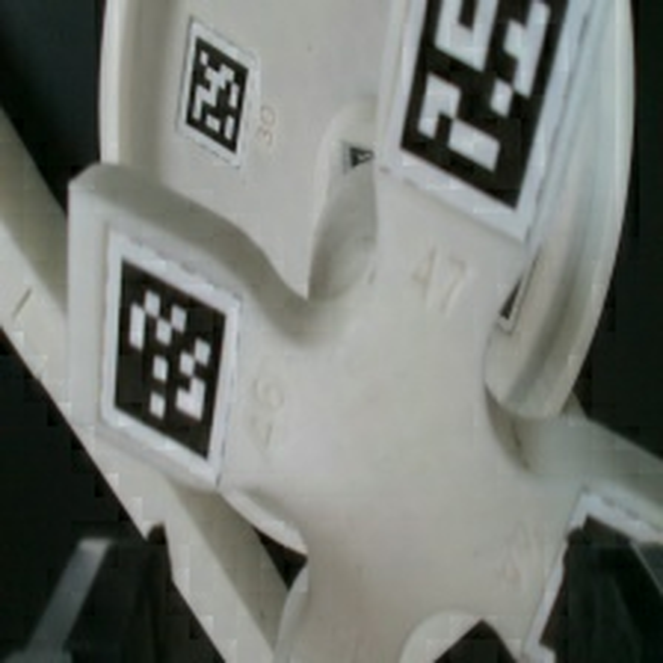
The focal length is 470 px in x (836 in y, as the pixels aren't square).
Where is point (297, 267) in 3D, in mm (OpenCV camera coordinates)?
(-17, -14, 201)

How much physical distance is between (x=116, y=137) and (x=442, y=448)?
140mm

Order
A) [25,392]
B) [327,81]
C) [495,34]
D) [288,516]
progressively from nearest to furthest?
[495,34] < [288,516] < [327,81] < [25,392]

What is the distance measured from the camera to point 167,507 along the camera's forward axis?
0.202 metres

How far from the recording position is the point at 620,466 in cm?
8.8

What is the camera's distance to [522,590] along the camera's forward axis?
0.302 ft

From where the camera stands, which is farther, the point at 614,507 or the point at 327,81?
the point at 327,81

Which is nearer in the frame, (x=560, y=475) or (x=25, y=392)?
(x=560, y=475)

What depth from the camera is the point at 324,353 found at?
8.5cm

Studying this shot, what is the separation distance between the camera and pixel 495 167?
0.240 feet

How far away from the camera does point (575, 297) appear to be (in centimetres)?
19.7

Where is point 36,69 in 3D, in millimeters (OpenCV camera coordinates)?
(-119, -58, 186)

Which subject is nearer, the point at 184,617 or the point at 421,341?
the point at 421,341

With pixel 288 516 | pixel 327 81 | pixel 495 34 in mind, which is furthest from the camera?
pixel 327 81

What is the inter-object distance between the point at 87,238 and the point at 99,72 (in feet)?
0.404

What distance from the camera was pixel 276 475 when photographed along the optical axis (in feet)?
0.302

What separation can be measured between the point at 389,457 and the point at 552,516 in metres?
0.031

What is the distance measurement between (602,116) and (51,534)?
274 millimetres

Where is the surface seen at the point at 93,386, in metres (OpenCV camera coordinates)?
(-0.048, 0.007, 0.093)

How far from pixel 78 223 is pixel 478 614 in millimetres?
87

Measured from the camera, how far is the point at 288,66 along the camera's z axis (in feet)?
0.592

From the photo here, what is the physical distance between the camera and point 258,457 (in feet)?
0.300
